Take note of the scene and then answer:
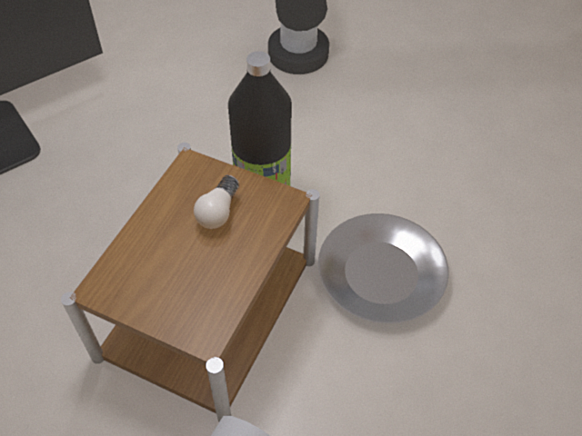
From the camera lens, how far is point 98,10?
1422mm

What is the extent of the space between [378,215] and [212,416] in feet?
1.32

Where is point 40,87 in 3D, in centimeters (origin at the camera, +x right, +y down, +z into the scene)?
(-47.5, -24.8, 128.0)

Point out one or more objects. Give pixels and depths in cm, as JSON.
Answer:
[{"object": "bulb", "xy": [215, 203], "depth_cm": 85.1}, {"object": "bottle", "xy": [261, 122], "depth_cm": 89.9}, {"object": "plate", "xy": [383, 268], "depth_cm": 104.1}]

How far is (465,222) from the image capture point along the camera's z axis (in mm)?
1100

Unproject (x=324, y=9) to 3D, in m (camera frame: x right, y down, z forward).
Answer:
(0.059, -0.369, 1.199)

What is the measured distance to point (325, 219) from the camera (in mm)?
1101

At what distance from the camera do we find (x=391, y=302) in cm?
100.5

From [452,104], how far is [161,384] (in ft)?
2.41

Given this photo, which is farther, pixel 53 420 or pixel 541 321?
pixel 541 321

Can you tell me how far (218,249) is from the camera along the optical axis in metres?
0.86

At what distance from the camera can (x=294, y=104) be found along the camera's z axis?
1.26 meters

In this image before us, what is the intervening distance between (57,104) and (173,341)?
659mm

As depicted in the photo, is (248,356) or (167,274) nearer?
(167,274)

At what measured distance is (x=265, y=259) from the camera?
0.85 meters

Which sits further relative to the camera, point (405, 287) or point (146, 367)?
point (405, 287)

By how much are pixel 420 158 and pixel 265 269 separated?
0.46m

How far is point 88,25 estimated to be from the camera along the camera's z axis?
3.769 ft
